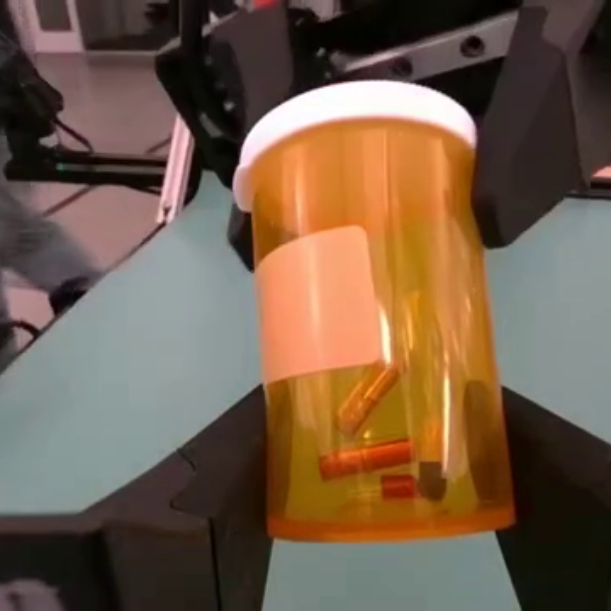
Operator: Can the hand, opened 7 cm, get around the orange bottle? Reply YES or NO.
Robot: YES
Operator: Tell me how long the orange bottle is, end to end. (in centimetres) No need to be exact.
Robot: 7 cm
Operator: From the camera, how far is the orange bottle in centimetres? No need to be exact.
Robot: 8 cm
